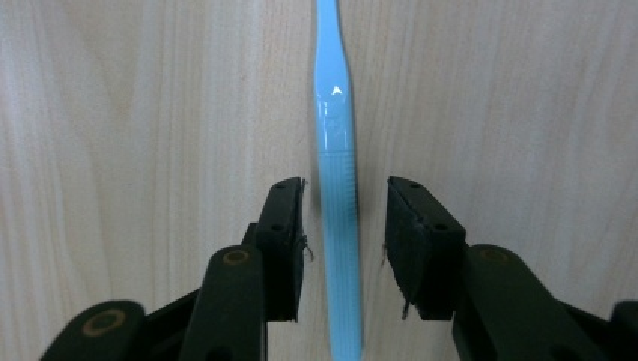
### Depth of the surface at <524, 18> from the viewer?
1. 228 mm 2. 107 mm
2. 107 mm

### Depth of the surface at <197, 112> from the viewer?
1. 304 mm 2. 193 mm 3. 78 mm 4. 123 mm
4. 123 mm

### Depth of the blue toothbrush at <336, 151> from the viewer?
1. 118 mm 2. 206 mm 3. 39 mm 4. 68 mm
1. 118 mm

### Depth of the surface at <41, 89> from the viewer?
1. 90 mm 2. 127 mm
2. 127 mm

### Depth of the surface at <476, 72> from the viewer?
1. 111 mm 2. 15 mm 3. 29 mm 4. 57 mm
1. 111 mm

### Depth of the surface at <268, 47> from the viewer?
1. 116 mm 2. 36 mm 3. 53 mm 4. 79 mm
1. 116 mm

